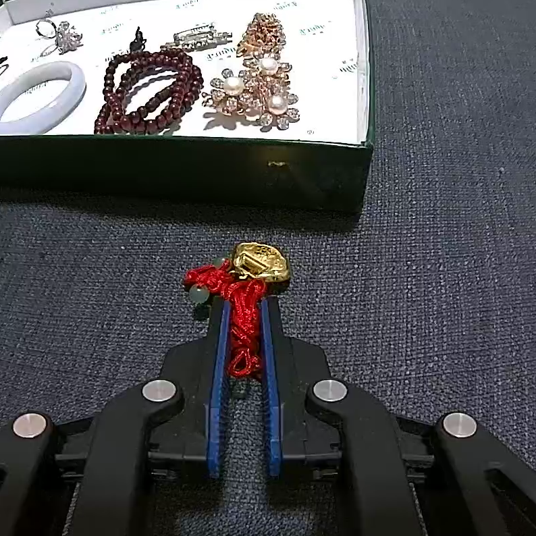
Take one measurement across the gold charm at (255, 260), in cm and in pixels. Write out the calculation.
Physical span ≈ 2.0 cm
Edge pixels: (231, 255), (289, 268)
Span in the image = √((289 - 231)² + (268 - 255)²) = 59 px
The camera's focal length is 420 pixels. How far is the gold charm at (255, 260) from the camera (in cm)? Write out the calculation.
Depth = focal length · physical span / span in the image = 420 · 2.0 / 59 = 14.2 cm
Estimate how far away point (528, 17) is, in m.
0.257
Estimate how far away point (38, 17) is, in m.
0.330
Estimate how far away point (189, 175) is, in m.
0.148
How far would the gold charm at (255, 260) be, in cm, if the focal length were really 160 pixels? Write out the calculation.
Depth = focal length · physical span / span in the image = 160 · 2.0 / 59 = 5.4 cm
